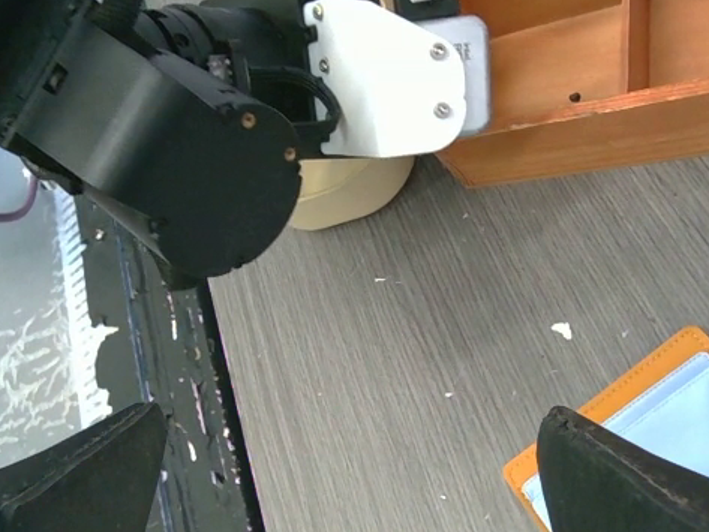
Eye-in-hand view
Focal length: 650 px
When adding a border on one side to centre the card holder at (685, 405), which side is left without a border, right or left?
left
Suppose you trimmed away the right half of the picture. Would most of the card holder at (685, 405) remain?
no
